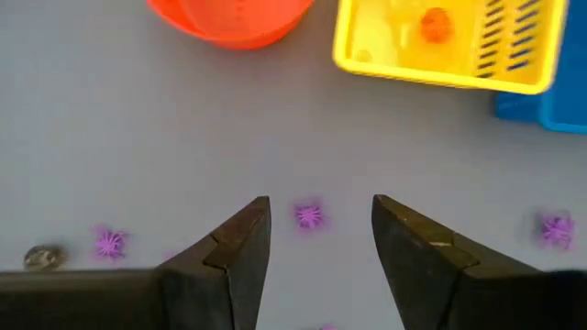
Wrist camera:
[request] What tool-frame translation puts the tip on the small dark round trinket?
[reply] 18.4 centimeters to the left, then 7.8 centimeters down, then 7.6 centimeters forward
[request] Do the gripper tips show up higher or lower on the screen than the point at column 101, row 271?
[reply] higher
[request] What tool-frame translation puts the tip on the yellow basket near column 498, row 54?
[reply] 11.9 centimeters to the right, then 5.5 centimeters up, then 10.2 centimeters forward
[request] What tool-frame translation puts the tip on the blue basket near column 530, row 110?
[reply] 12.3 centimeters to the right, then 2.6 centimeters up, then 7.0 centimeters forward
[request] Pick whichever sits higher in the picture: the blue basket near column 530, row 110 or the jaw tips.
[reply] the blue basket near column 530, row 110
